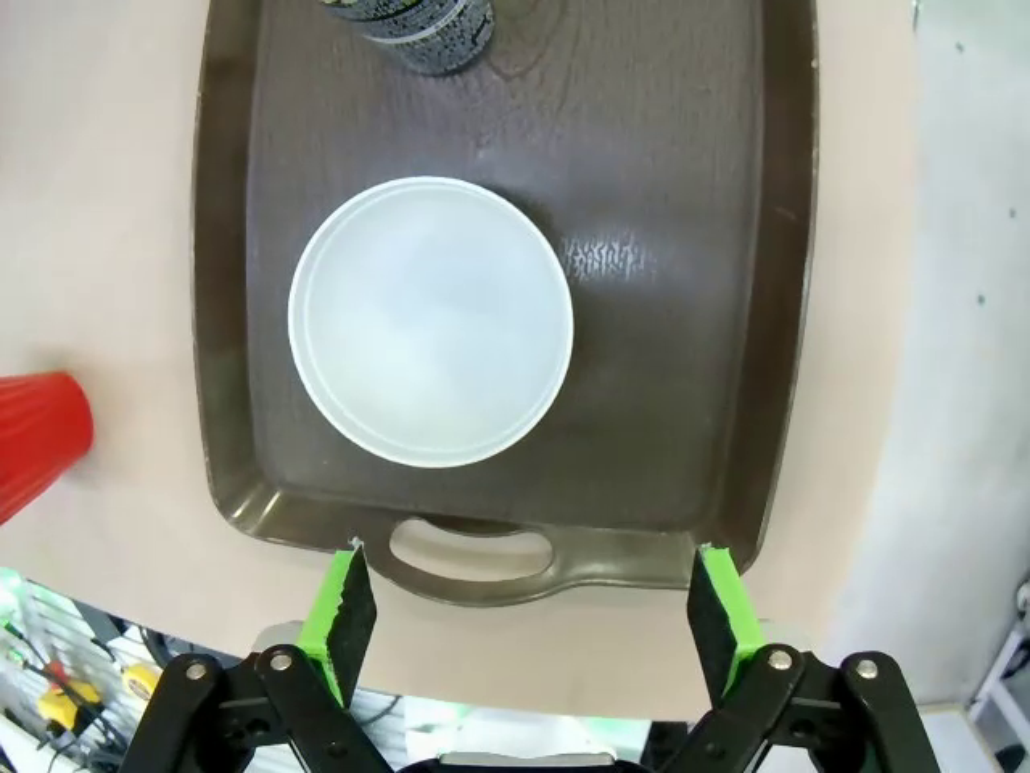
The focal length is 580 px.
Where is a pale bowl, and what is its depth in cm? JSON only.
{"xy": [430, 319], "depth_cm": 26.6}
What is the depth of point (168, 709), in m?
0.075
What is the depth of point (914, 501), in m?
1.186
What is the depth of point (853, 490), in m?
0.278
